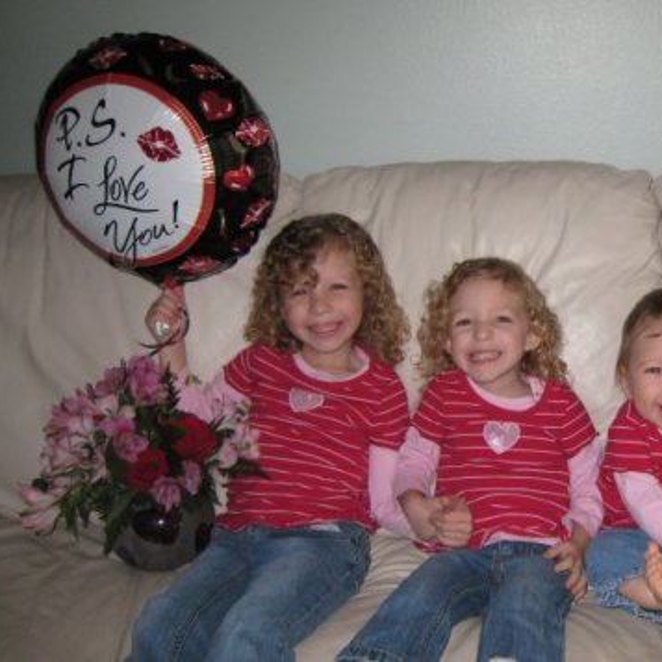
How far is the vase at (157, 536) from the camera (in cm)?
141.6
